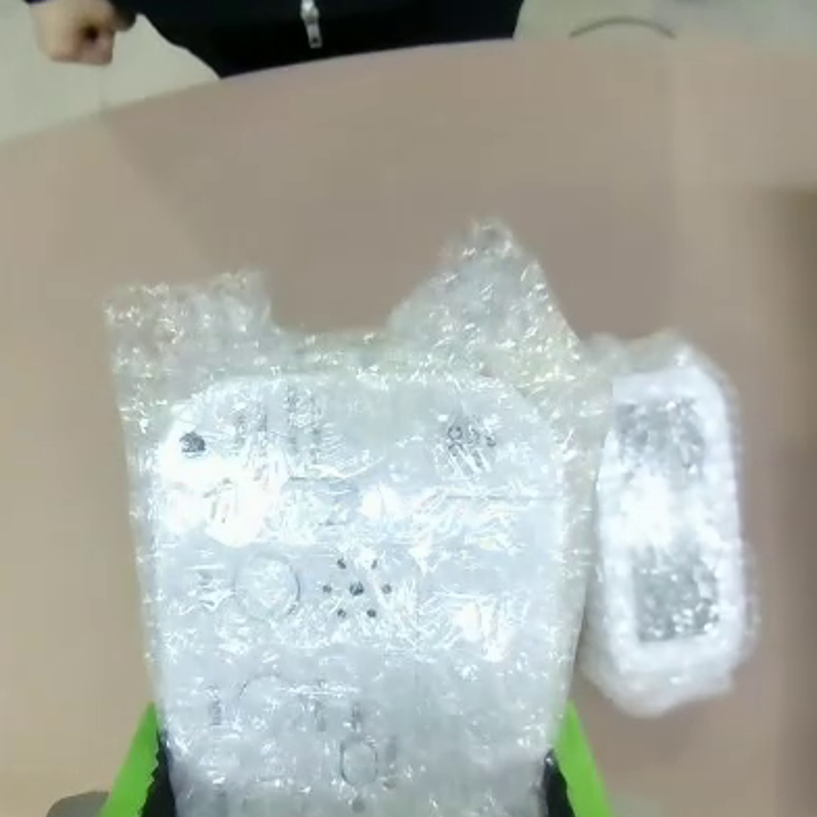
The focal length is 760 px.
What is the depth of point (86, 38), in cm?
46.9
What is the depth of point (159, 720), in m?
0.125
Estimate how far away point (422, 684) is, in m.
0.118
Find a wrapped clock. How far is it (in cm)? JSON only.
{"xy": [342, 624], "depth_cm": 11.7}
